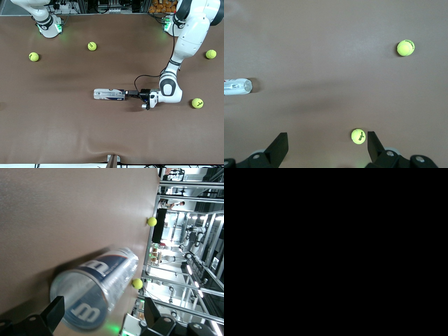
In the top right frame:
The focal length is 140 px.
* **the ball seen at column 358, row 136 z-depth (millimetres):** 624
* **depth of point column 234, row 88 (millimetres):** 615
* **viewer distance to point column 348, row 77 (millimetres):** 636
